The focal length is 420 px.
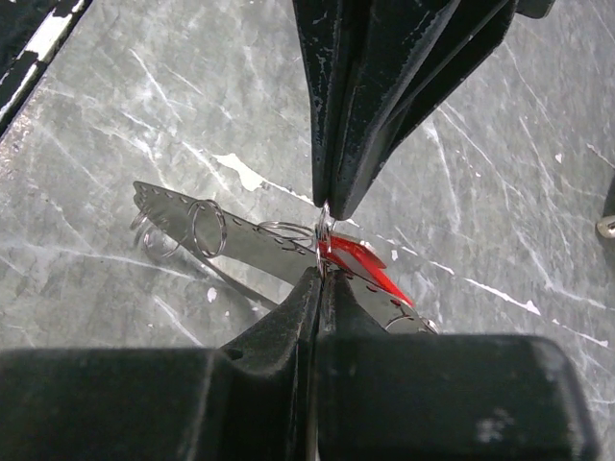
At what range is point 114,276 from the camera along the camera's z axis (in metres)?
0.243

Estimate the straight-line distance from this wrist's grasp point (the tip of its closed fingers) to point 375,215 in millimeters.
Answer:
182

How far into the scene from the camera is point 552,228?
0.413 meters

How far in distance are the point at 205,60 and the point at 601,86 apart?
505mm

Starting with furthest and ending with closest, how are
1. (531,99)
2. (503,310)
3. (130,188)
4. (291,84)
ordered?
(531,99) > (503,310) > (291,84) > (130,188)

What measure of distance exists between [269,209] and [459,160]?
193mm

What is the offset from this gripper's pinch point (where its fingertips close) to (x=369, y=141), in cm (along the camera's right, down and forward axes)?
(0.9, -4.1, -4.3)

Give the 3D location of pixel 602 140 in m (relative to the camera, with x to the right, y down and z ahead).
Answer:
(0.365, -0.112, 0.484)

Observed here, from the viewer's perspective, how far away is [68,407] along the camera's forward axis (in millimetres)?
32

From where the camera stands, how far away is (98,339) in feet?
0.769

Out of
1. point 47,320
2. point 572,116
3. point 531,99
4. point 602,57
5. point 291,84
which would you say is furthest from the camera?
point 602,57

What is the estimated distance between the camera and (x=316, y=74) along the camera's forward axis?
0.327 ft

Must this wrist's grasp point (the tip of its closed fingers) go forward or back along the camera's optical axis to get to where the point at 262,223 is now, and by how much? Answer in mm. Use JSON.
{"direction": "forward", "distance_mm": 135}

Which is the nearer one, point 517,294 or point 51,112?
point 51,112

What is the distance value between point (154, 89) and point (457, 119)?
263 millimetres

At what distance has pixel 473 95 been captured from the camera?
0.397 meters

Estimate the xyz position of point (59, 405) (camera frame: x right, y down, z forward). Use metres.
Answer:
(-0.018, 0.013, 0.033)

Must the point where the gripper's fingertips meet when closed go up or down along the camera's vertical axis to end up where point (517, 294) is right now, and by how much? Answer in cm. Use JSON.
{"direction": "down", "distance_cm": 4.2}

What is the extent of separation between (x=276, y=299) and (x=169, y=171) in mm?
105

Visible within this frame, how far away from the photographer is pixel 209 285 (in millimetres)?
263

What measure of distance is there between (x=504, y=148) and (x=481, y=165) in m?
0.042

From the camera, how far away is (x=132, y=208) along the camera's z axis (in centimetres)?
25.3

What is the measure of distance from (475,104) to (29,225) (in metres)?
0.372

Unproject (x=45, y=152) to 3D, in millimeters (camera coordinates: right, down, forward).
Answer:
(-143, -43, 240)

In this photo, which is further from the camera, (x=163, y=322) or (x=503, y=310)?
(x=503, y=310)

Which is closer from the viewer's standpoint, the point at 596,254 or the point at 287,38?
the point at 287,38

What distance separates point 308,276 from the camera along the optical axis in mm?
137
